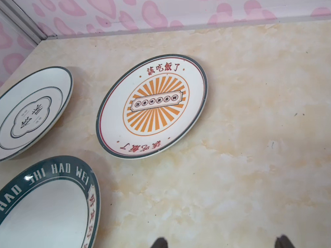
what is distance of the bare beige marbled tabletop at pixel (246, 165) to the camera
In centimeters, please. 23.9 cm.
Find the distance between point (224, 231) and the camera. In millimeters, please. 217 mm.
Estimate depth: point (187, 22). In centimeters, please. 46.8 cm.
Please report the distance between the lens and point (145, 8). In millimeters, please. 488 mm.
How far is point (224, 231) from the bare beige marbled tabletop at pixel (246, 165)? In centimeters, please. 7.0 cm.
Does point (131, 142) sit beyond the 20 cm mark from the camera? Yes.
